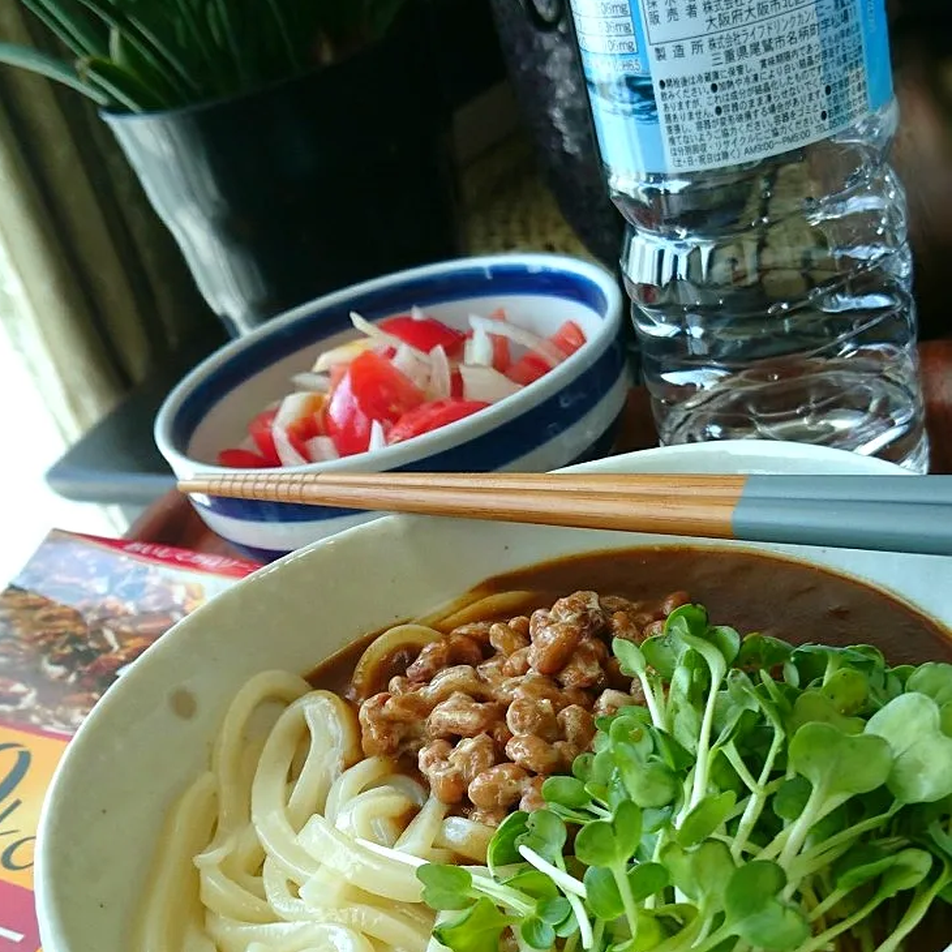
[request] I want to know how far the black plant pot is from the camera.
[1] 25 in
[2] 41 in
[reply] [1]
[request] what is distance of the salad of tomato and onion to the camera
[1] 41 in
[2] 13 in
[3] 23 in
[4] 72 in
[reply] [3]
[request] If I'm looking through this camera, how far away is point (x=689, y=678)?
[1] 9 in
[2] 16 in
[reply] [2]
[request] Where along the depth axis is the tomato slice seen at (x=432, y=416), counting from the camera?
[1] 13 in
[2] 22 in
[reply] [2]
